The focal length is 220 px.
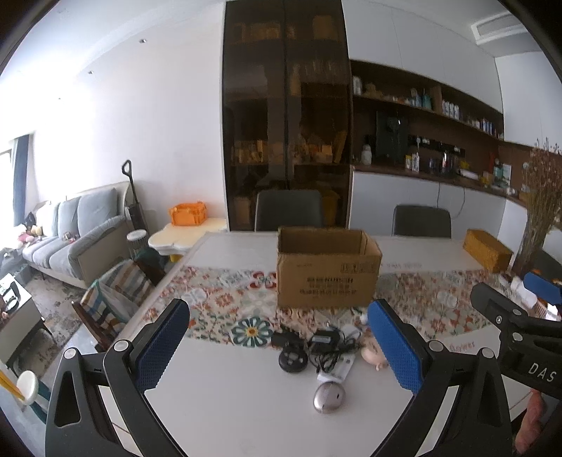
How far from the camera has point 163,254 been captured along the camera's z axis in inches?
55.59

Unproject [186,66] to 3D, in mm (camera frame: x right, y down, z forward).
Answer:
(-832, -1559, 1353)

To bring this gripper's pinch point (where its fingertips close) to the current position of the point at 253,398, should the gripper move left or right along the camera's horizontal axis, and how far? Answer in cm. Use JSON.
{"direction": "left", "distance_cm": 4.2}

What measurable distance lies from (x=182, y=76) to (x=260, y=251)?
1823 mm

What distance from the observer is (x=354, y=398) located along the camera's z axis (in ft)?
0.915

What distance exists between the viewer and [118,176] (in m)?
1.816

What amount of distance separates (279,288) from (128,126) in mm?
2297

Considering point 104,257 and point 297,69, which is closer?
point 297,69

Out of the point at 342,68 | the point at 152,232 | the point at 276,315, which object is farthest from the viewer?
the point at 152,232

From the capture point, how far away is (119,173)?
180.0cm

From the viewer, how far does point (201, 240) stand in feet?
2.819

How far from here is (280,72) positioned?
3.535 feet

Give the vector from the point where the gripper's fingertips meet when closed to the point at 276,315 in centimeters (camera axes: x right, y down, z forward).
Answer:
(-0.5, 14.4, 35.2)

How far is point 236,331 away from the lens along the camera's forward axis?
435 millimetres

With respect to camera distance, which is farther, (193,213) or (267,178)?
(193,213)

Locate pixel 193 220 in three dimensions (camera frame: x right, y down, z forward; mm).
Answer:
(-706, -149, 1680)

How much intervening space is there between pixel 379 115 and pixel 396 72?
1.301 ft

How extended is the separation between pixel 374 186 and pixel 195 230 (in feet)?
4.352

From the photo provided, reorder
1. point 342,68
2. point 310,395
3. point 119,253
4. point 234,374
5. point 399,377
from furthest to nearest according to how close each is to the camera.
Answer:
1. point 119,253
2. point 342,68
3. point 234,374
4. point 310,395
5. point 399,377

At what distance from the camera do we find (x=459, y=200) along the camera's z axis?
1.128m

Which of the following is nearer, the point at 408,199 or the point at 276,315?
the point at 276,315

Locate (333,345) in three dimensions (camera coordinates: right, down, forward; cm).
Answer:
(10.1, 19.8, 35.8)

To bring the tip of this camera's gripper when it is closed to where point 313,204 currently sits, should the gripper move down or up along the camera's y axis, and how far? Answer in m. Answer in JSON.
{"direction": "up", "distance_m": 0.229}

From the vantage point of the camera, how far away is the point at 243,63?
1055 mm

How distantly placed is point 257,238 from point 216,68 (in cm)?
160.2

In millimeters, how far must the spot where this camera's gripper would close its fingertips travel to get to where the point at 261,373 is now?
299

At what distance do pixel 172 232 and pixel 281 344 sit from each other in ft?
4.867
